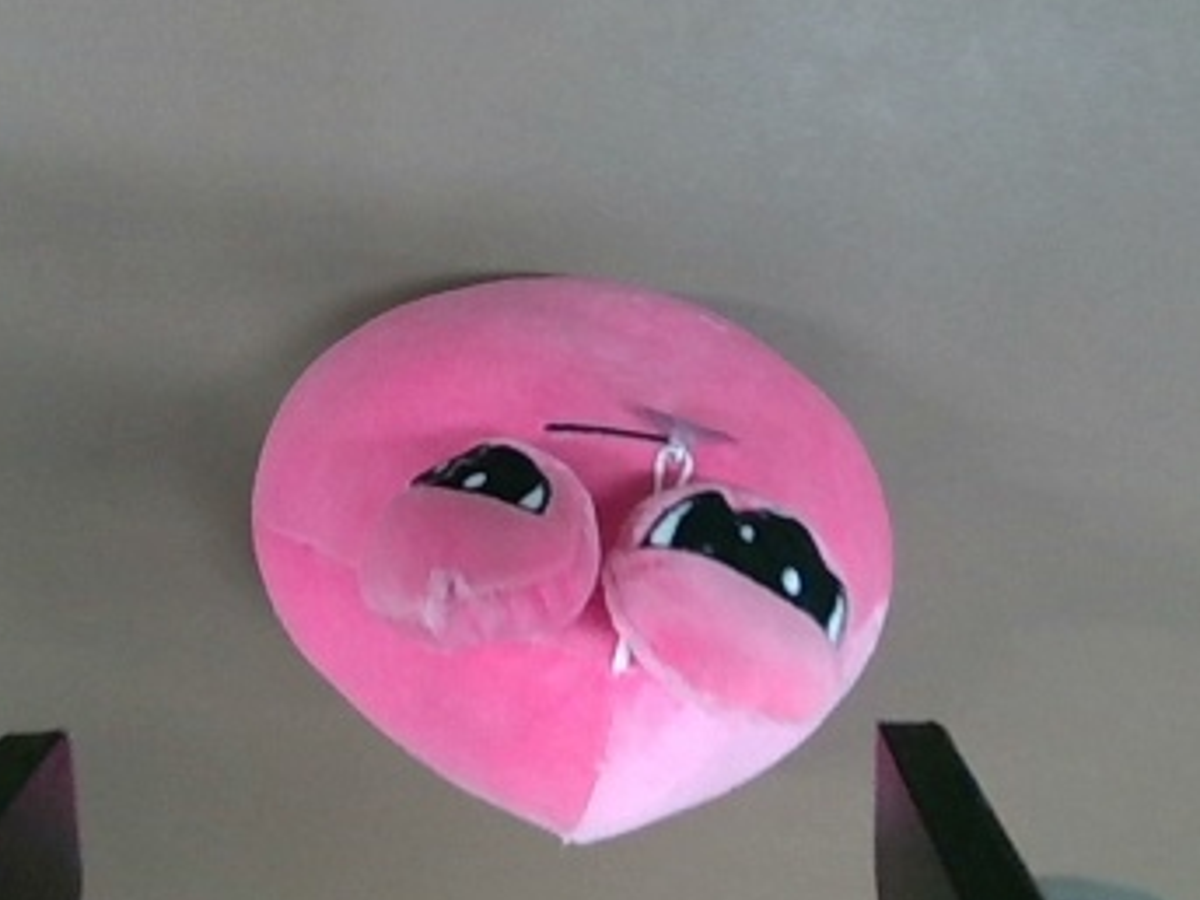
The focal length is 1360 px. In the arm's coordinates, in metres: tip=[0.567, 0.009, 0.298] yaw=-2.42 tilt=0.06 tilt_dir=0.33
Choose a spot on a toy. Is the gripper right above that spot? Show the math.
Toy: pixel (579, 544)
Spot straight below the gripper: (550, 448)
Offset right in the image ~ 0.007 m
Offset up in the image ~ -0.014 m
Image right, in the arm's axes = (cos(yaw), sin(yaw)) = (cos(-2.42), sin(-2.42)) = (-0.751, -0.661)
Image up, in the arm's axes = (-sin(yaw), cos(yaw)) = (0.661, -0.751)
Move = offset right * image right + offset up * image up = 0.007 * (-0.751, -0.661) + (-0.014) * (0.661, -0.751) = (-0.015, 0.006) m
New position = tip + move = (0.567, 0.009) + (-0.015, 0.006) = (0.552, 0.015) m
Length of the move = sqrt((-0.015)**2 + 0.006**2) = 0.016 m
Lined up (within 0.02 m)? 0.016 < 0.02, so yes
